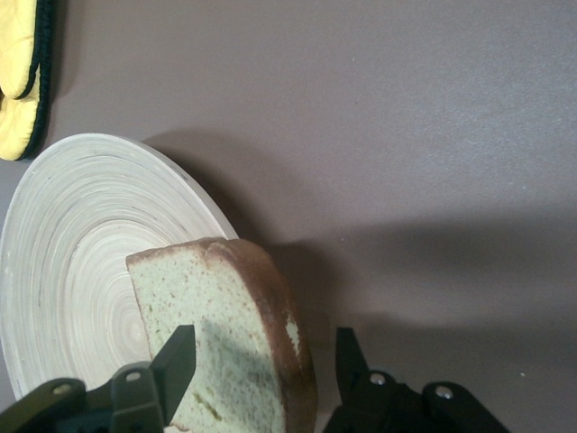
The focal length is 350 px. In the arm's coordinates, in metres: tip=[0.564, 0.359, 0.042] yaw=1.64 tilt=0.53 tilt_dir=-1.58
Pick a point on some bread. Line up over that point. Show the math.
Bread: at (225, 324)
Going straight down, the gripper lands at: (267, 344)
Gap right in the image: about -0.012 m
Gap up in the image: about 0.014 m
Image right, in the arm's axes = (cos(yaw), sin(yaw)) = (cos(1.64), sin(1.64)) = (-0.069, 0.998)
Image up, in the arm's axes = (-sin(yaw), cos(yaw)) = (-0.998, -0.069)
Move = gap right * image right + gap up * image up = -0.012 * (-0.069, 0.998) + 0.014 * (-0.998, -0.069) = (-0.013, -0.013) m
New position = tip + move = (0.564, 0.359) + (-0.013, -0.013) = (0.551, 0.346) m
Distance to move = sqrt((-0.013)^2 + (-0.013)^2) = 0.018 m
Lined up before moving (within 0.02 m)? 0.018 < 0.02, so yes
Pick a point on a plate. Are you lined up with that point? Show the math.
Plate: at (73, 234)
Going straight down, the gripper lands at: (267, 344)
Gap right in the image: about -0.203 m
Gap up in the image: about 0.040 m
Image right, in the arm's axes = (cos(yaw), sin(yaw)) = (cos(1.64), sin(1.64)) = (-0.069, 0.998)
Image up, in the arm's axes = (-sin(yaw), cos(yaw)) = (-0.998, -0.069)
Move = gap right * image right + gap up * image up = -0.203 * (-0.069, 0.998) + 0.040 * (-0.998, -0.069) = (-0.026, -0.205) m
New position = tip + move = (0.564, 0.359) + (-0.026, -0.205) = (0.538, 0.154) m
Distance to move = sqrt((-0.026)^2 + (-0.205)^2) = 0.207 m
Lined up (within 0.02 m)? 0.207 >= 0.02, so no
